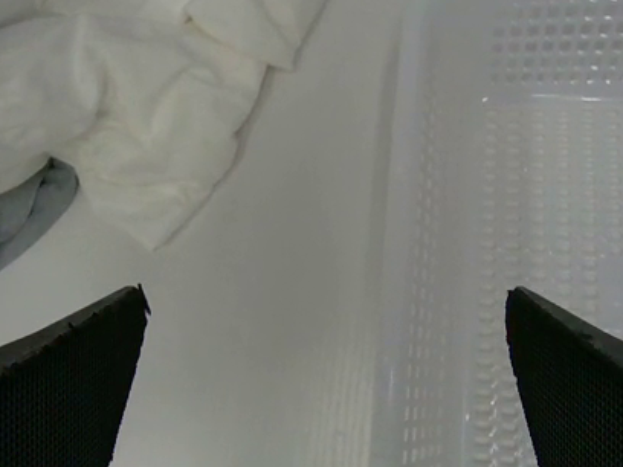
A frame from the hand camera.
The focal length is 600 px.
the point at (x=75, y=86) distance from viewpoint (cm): 45
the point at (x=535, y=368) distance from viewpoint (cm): 13
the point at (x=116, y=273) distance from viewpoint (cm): 46
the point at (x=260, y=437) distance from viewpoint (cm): 40
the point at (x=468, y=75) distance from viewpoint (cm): 39
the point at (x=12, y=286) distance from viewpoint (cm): 48
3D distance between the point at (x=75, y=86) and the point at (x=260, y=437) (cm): 29
